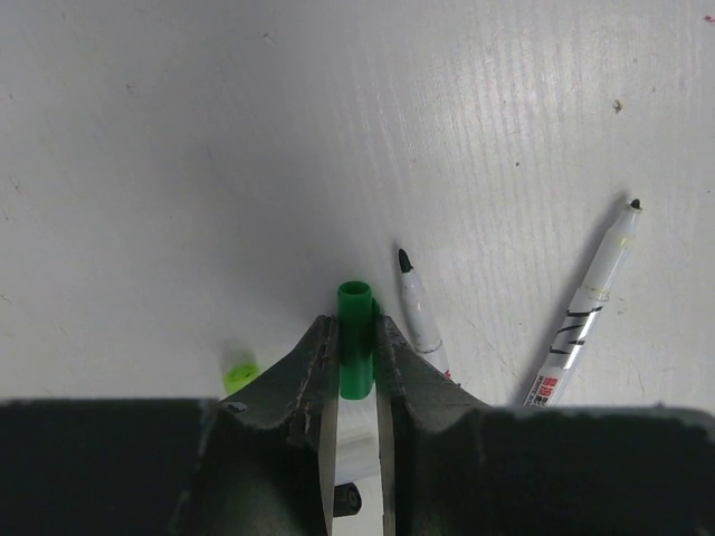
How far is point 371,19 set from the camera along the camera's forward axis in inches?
4.39

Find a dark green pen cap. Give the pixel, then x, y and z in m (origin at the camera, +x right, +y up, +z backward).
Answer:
(354, 299), at (-0.001, -0.009, -0.138)

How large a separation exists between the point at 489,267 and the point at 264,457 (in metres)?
0.109

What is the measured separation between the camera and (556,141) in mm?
122

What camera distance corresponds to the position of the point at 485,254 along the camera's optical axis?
0.453 ft

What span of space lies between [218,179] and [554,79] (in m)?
0.098

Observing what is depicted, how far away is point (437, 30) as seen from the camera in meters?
0.112

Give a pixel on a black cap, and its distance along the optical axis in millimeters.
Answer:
(345,500), 180 millimeters

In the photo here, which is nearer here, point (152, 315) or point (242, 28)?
point (242, 28)

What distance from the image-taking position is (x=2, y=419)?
3.3 centimetres

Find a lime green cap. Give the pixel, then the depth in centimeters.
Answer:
(237, 370), 16.0 centimeters

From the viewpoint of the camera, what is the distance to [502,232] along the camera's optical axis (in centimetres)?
13.5

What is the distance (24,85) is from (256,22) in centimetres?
6.9

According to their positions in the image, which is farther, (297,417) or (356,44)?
(356,44)

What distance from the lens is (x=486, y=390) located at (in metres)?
0.162

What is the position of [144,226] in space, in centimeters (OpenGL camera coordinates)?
(-6.8, 1.5, -13.9)

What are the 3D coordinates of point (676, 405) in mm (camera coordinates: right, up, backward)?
(123, -52, -167)

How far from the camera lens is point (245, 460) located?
0.152ft

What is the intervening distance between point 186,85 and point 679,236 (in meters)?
0.152

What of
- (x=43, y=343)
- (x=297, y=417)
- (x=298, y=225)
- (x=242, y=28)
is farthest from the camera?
(x=43, y=343)
